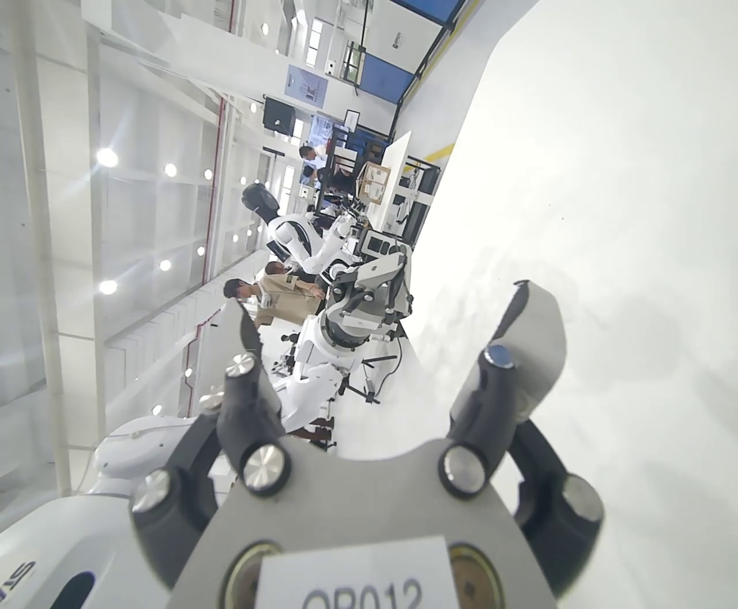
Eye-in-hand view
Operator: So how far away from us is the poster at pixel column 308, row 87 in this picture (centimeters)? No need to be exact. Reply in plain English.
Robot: From where the picture was taken, the poster at pixel column 308, row 87 is about 421 centimeters away.
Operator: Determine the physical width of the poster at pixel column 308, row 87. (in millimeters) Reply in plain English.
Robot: Side to side, the width of the poster at pixel column 308, row 87 is about 630 millimeters.
